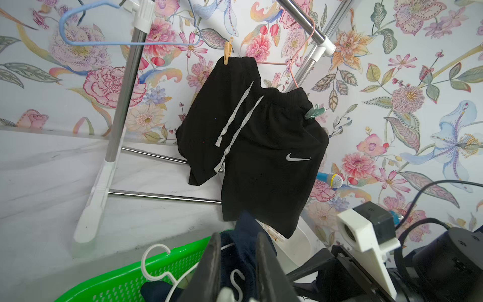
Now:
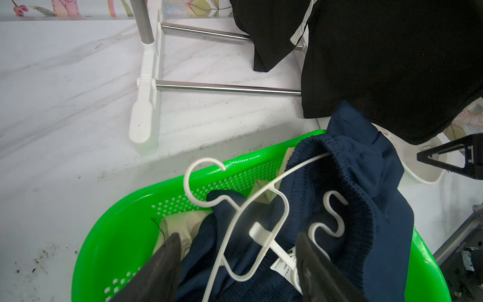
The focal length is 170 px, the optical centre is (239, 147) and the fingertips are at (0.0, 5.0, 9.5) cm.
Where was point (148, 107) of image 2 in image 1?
[98, 211]
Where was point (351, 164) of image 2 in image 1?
[246, 250]
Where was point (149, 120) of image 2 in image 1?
[97, 222]
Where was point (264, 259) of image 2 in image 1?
out of view
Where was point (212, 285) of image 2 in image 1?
out of view
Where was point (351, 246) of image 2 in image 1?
out of view
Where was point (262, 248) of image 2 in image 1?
out of view
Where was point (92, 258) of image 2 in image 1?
out of view
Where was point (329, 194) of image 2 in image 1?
[233, 271]
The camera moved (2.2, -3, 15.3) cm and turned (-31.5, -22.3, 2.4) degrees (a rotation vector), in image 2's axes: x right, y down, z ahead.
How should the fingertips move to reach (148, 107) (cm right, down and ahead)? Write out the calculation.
Same point in image 1: (98, 211)
Lens distortion: small
With the camera's turn undone = (98, 211) rotated by (31.5, 22.3, -2.4) degrees = (190, 114)
Disparity in x = 190 − 148 = 42 px
Pixels from centre = 190 − 239 = -49 px
Depth = (focal length × move right − pixels from centre × move ahead) ÷ disparity = (170 × 2.2 − (-49) × 15.3) ÷ 42 = (374 − (-749.7)) ÷ 42 = 1123.7 ÷ 42 = 26.8 cm
Right of the camera ≈ -14.3 cm
Down from the camera ≈ -5.8 cm
From the fingertips = (right, down, depth) − fingertips = (-14.3, -5.8, 26.8) − (0.0, 5.0, 9.5) = (-14.3, -10.8, 17.3) cm
Between the fingers? no
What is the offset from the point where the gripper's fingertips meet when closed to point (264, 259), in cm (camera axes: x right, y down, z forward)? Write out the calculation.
Same point in image 1: out of view, so can't triangulate
Depth by eye ≈ 16.7 cm
Right of the camera ≈ 2.5 cm
Down from the camera ≈ 10.4 cm
From the fingertips = (right, down, depth) − fingertips = (2.5, 10.4, 16.7) − (0.0, 5.0, 9.5) = (2.5, 5.4, 7.2) cm
Between the fingers? no
